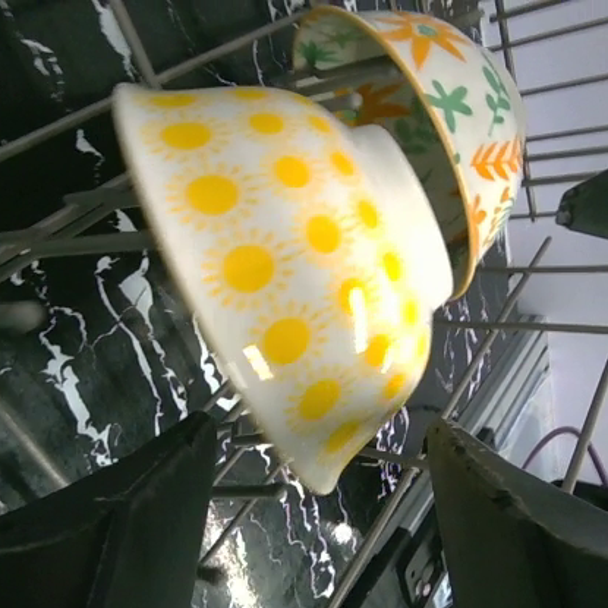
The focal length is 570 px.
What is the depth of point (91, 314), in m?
0.234
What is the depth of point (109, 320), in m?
0.240
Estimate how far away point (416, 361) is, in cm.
14.3
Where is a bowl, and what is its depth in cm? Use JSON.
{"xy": [292, 219], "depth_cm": 11.6}
